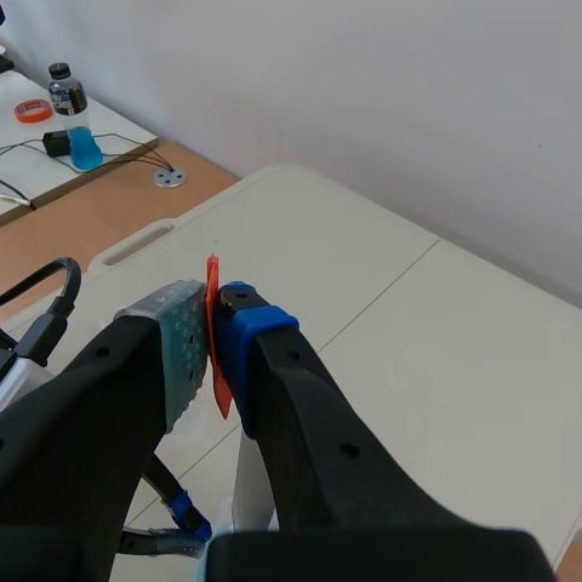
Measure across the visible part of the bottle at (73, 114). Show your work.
Real size ≈ 22.6 cm
Edge pixels: (56, 63), (92, 168)
Apparent size = sqrt((92 - 56)^2 + (168 - 63)^2) = 111 px
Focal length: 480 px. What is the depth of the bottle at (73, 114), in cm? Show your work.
Depth = focal length * real size / apparent size = 480 * 22.6 / 111 = 97.7 cm
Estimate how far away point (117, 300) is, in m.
0.535
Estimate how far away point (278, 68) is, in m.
0.785
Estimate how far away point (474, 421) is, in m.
0.430
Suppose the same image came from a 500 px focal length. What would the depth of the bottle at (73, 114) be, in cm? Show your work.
Depth = focal length * real size / apparent size = 500 * 22.6 / 111 = 101.8 cm
